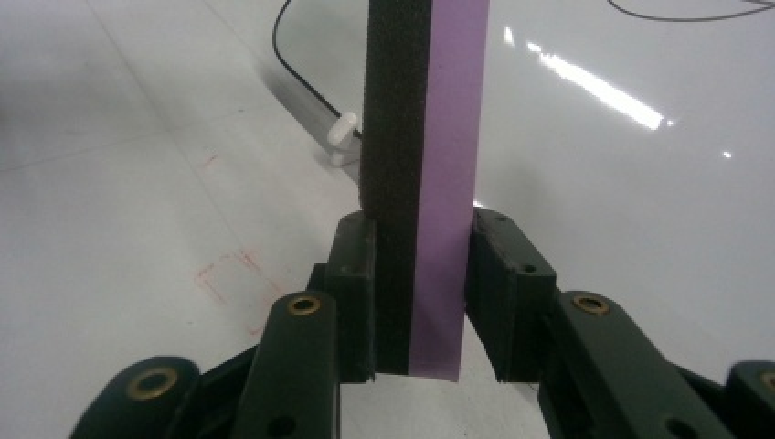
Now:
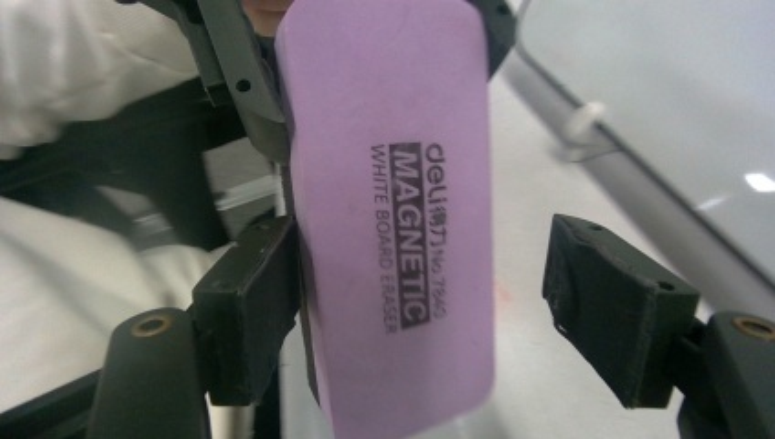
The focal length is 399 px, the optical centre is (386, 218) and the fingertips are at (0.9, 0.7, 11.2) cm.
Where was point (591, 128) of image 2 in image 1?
[351, 136]
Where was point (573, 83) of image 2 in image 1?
[329, 94]
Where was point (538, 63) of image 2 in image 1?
[295, 72]
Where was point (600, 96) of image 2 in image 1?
[351, 107]
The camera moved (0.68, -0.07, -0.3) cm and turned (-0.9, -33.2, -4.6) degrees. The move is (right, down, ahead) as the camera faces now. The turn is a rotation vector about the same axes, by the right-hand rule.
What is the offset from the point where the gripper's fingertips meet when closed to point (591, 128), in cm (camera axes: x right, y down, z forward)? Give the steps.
Same point in image 1: (351, 136)
Lens distortion: small, but there's too little parallax to triangulate reliably
Estimated depth ≈ 21.5 cm
Right of the camera = (x − centre x) × depth ÷ focal length = (591 − 386) × 21.5 ÷ 399 = 11.0 cm
Down from the camera = (y − centre y) × depth ÷ focal length = (128 − 218) × 21.5 ÷ 399 = -4.8 cm
Offset = (right, down, depth) − fingertips = (11.0, -4.8, 21.5) − (0.9, 0.7, 11.2) = (10.1, -5.5, 10.3) cm
Would the fingertips close on that exact spot? no
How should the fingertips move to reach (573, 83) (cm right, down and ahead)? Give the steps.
Same point in image 1: (329, 94)
Lens distortion: small, but there's too little parallax to triangulate reliably
Estimated depth ≈ 23.3 cm
Right of the camera = (x − centre x) × depth ÷ focal length = (573 − 386) × 23.3 ÷ 399 = 10.9 cm
Down from the camera = (y − centre y) × depth ÷ focal length = (83 − 218) × 23.3 ÷ 399 = -7.9 cm
Offset = (right, down, depth) − fingertips = (10.9, -7.9, 23.3) − (0.9, 0.7, 11.2) = (10.0, -8.6, 12.1) cm
Would the fingertips close on that exact spot? no
